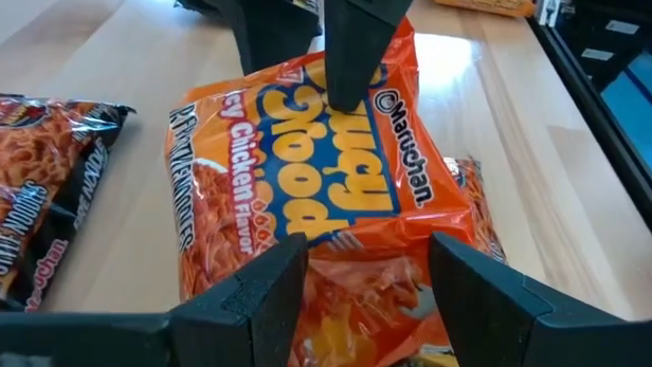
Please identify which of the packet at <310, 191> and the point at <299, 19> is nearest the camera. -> The packet at <310, 191>
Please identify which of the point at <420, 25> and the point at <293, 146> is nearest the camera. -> The point at <293, 146>
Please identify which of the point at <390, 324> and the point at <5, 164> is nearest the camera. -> The point at <390, 324>
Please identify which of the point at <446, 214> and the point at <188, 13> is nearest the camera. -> The point at <446, 214>
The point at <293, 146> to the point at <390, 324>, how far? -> About 3in
